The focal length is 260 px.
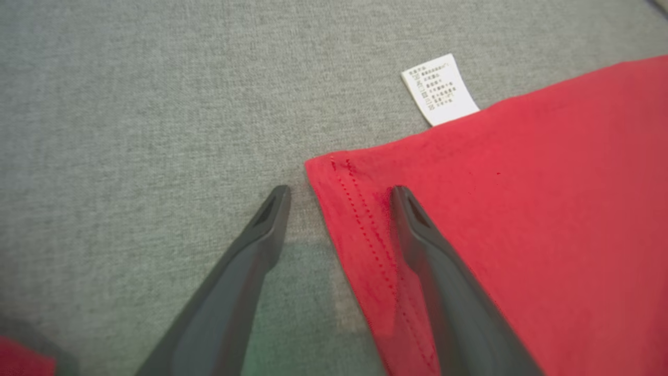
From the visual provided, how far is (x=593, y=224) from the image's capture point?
0.351 feet

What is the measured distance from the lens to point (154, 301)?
8.5 cm

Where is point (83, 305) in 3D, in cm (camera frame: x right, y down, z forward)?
(-8.5, 4.3, 8.2)

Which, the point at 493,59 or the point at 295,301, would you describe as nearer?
the point at 295,301

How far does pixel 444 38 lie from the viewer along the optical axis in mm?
127

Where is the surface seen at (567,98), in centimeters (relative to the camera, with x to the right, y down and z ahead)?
(11.8, -4.1, 12.4)

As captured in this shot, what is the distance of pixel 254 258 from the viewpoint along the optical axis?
73 mm

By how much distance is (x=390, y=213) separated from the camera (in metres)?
0.100

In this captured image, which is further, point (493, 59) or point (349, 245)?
point (493, 59)

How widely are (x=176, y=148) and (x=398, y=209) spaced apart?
8.8cm

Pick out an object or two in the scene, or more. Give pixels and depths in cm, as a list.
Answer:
- red cloth (522,208): 10.5 cm

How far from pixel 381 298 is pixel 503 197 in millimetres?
66

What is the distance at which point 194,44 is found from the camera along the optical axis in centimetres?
11.2

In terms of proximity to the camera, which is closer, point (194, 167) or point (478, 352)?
point (478, 352)

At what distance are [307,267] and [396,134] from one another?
0.065 m

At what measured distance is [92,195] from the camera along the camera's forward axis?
0.091 meters

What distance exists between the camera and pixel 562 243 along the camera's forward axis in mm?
103

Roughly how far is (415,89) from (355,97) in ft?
0.094
